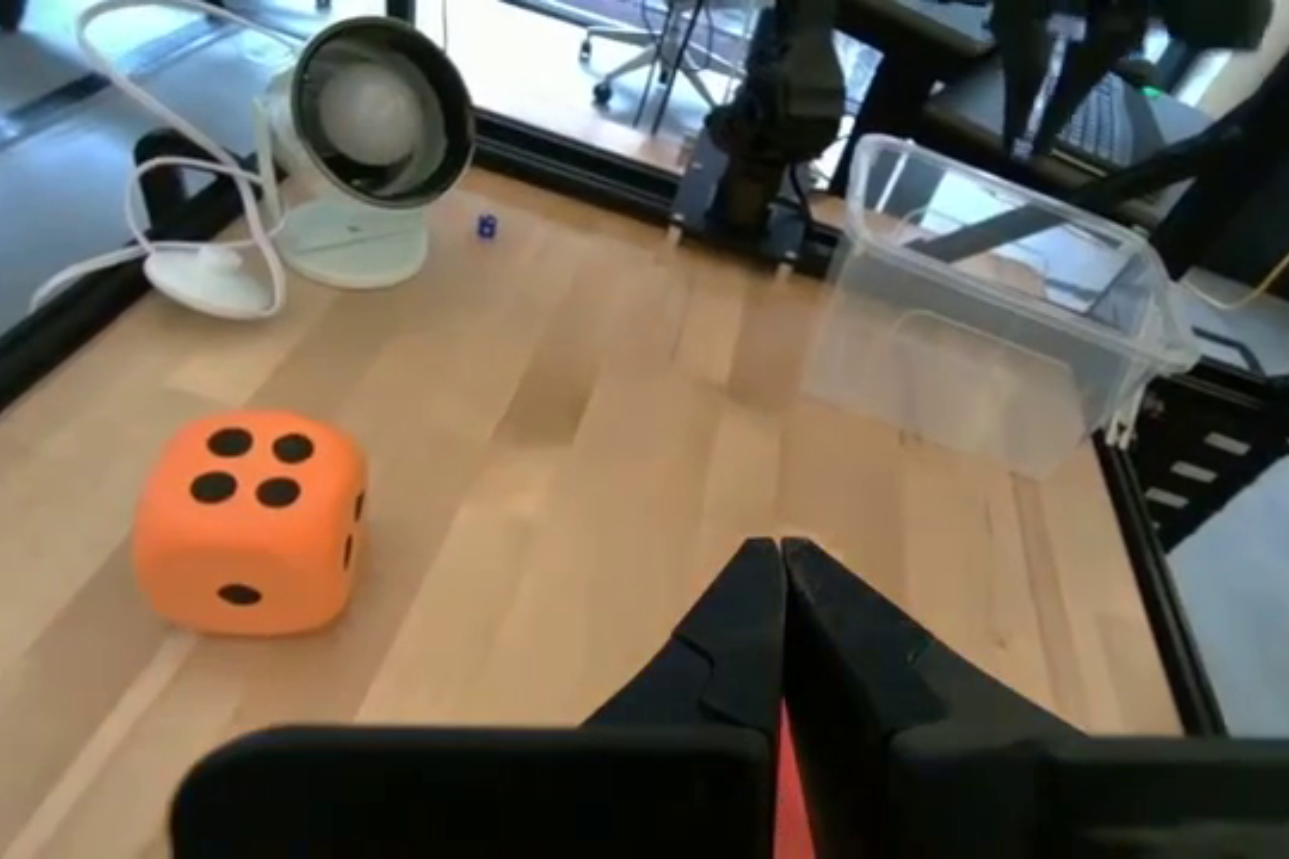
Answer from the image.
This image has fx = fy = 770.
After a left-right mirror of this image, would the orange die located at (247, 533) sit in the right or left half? right
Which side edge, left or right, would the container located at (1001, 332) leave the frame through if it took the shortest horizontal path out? right
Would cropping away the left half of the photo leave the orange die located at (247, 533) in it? no
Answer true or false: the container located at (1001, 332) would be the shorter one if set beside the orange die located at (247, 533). false
